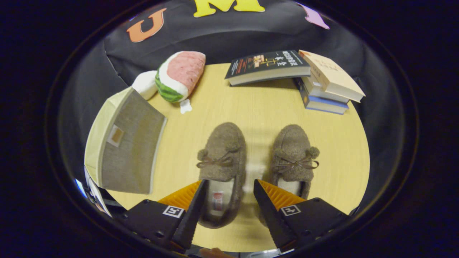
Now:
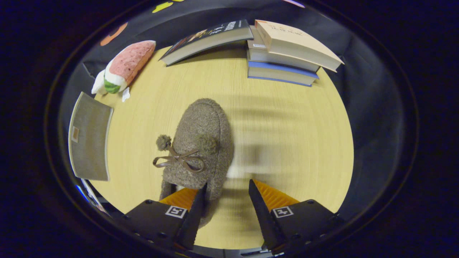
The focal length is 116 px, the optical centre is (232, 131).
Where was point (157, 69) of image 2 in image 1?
[220, 87]
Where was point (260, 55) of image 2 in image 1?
[316, 91]
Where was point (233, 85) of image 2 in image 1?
[298, 114]
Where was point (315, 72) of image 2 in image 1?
[346, 103]
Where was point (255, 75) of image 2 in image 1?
[311, 106]
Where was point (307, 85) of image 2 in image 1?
[341, 114]
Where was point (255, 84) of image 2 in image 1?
[311, 114]
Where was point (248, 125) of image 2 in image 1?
[313, 144]
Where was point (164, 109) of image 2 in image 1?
[246, 128]
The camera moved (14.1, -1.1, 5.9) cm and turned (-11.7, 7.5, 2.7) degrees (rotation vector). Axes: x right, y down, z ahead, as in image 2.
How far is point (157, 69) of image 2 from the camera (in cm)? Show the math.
Same point in image 1: (220, 87)
Lens distortion: too large to triangulate
Depth ≈ 26.0 cm
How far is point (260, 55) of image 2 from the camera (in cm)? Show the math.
Same point in image 1: (316, 91)
Lens distortion: too large to triangulate
Depth ≈ 17.4 cm
